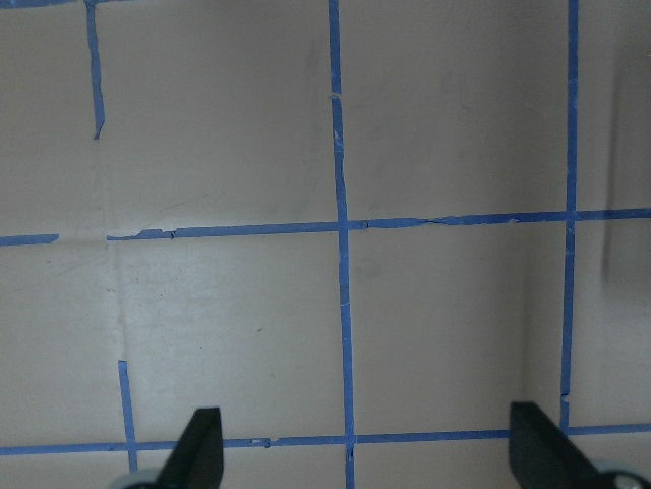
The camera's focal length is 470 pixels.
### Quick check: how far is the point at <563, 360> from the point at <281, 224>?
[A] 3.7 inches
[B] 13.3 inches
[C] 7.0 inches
[B] 13.3 inches

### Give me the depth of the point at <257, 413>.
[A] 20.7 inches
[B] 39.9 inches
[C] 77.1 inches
[A] 20.7 inches

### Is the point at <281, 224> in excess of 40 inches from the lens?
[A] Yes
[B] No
[B] No

